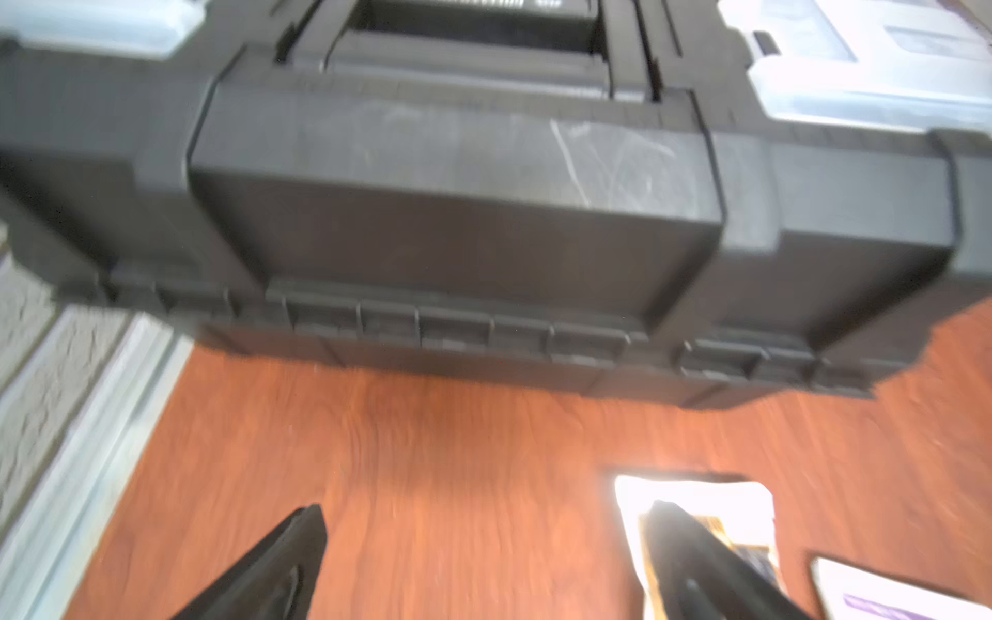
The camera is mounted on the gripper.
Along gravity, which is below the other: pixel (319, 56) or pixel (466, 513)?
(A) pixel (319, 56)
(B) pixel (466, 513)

(B) pixel (466, 513)

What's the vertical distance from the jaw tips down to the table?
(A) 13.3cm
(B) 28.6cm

(A) 13.3cm

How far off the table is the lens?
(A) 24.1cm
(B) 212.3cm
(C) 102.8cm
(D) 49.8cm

(A) 24.1cm

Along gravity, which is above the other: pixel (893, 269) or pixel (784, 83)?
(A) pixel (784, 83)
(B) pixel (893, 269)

(A) pixel (784, 83)

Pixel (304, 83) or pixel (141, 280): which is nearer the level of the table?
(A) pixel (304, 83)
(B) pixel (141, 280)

(B) pixel (141, 280)

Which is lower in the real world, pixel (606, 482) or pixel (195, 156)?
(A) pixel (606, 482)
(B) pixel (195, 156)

(A) pixel (606, 482)

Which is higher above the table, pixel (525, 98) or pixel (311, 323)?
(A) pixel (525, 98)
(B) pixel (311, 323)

(A) pixel (525, 98)

